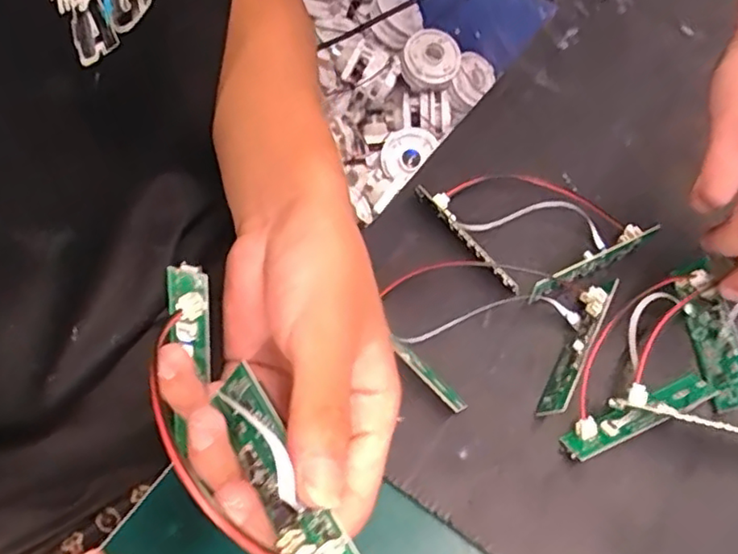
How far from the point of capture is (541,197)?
1.211ft

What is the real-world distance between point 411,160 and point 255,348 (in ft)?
1.737

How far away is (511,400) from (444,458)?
0.046 m

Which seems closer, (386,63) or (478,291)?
(478,291)

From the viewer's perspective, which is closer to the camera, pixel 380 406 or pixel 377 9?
pixel 380 406

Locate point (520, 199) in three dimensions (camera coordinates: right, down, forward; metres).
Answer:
(0.090, -0.046, 0.374)

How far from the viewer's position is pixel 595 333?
31.7 cm

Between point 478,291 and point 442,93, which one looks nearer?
point 478,291

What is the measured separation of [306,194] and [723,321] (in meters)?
0.224

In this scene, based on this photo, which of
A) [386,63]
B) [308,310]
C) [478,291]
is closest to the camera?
[308,310]

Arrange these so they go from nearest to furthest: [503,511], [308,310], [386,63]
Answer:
[308,310] → [503,511] → [386,63]

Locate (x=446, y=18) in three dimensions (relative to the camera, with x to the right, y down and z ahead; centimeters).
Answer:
(10.0, -33.4, 81.4)

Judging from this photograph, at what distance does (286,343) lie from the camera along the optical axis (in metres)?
0.217

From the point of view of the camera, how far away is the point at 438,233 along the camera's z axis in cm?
37.0

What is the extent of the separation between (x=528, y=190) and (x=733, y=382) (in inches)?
5.81

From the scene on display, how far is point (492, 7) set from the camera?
2.649ft

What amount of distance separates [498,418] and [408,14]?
631 mm

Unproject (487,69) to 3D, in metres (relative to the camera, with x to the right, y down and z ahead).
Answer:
(0.152, -0.268, 0.816)

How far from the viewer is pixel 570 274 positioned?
13.37 inches

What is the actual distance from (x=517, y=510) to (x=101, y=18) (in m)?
0.279

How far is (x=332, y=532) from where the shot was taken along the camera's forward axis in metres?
0.187

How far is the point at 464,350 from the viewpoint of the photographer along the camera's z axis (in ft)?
1.112

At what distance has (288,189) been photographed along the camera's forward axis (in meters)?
0.266
